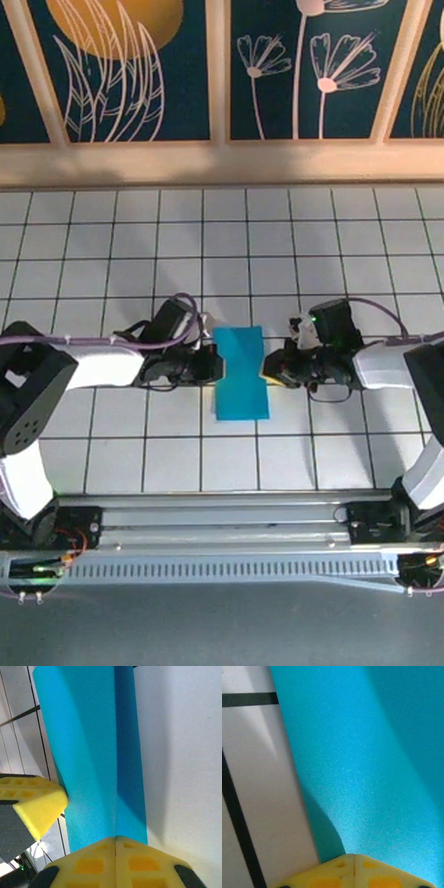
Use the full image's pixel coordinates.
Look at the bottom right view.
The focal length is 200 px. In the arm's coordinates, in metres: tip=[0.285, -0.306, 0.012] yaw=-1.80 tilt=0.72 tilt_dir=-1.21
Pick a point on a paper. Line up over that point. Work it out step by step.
Paper: at (381, 768)
Going straight down, the gripper lands at: (350, 863)
Offset right in the picture ≈ 0.019 m
Offset up in the picture ≈ 0.043 m
Picture right, in the arm's axes = (cos(yaw), sin(yaw)) = (cos(-1.80), sin(-1.80)) = (-0.227, -0.974)
Picture up, in the arm's axes = (-sin(yaw), cos(yaw)) = (0.974, -0.227)
Move = offset right × picture right + offset up × picture up = 0.019 × (-0.227, -0.974) + 0.043 × (0.974, -0.227) = (0.038, -0.028) m
Target = tip + move = (0.285, -0.306) + (0.038, -0.028) = (0.323, -0.334) m
Distance to move = √(0.038² + (-0.028)²) = 0.047 m
Lined up before the move (within 0.02 m)? 0.047 ≥ 0.02, so no
